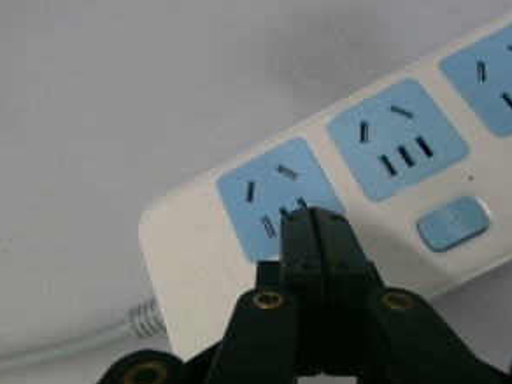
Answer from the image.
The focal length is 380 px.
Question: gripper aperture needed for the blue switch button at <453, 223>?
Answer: 1.1 cm

